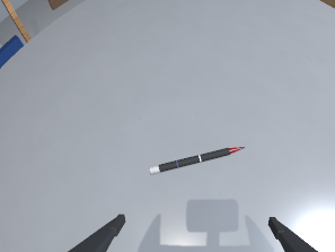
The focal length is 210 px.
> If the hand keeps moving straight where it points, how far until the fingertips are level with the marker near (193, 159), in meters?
Along the tool axis, the marker near (193, 159) sits beyond the tool tip by 0.162 meters.
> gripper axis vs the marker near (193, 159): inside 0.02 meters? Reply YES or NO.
YES
